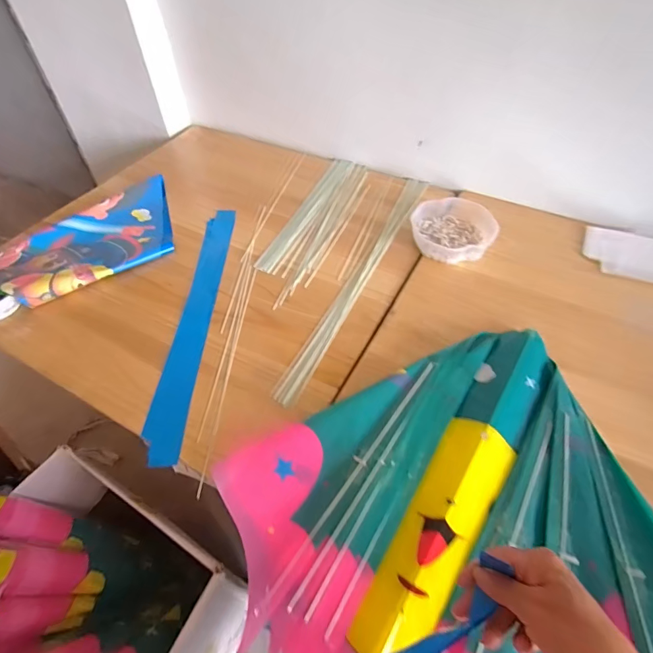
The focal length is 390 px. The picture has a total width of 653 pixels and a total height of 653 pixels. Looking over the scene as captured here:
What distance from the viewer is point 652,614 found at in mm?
383

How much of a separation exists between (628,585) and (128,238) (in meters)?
0.937

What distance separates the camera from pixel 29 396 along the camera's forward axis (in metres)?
1.086

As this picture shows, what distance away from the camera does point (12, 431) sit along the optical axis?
105.3cm

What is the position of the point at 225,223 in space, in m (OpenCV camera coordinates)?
(-0.217, -0.221, 0.844)

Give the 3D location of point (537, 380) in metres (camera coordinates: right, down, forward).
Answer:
(0.301, 0.078, 0.561)

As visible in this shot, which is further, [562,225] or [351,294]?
[562,225]

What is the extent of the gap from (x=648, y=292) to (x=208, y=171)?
1049mm

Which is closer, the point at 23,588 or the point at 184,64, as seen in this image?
the point at 23,588

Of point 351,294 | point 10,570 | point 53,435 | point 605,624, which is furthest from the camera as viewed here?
point 53,435

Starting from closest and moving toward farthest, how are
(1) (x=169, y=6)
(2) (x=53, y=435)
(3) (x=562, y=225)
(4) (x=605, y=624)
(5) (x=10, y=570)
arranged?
(4) (x=605, y=624) → (5) (x=10, y=570) → (3) (x=562, y=225) → (1) (x=169, y=6) → (2) (x=53, y=435)

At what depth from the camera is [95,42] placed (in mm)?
1249

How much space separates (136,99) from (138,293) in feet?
3.334

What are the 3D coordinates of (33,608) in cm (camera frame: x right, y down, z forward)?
(-36.8, 35.4, 49.4)

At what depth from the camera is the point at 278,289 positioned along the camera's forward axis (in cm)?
71.7

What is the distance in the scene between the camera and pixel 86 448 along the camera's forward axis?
1066 mm

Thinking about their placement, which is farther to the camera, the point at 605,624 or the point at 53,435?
the point at 53,435

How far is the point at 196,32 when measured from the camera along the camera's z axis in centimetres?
101.9

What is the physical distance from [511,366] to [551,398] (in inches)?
2.53

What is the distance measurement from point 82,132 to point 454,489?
1.627m

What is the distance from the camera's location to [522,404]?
53.7cm

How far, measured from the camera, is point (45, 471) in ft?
2.020

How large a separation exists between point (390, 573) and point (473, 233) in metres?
0.614
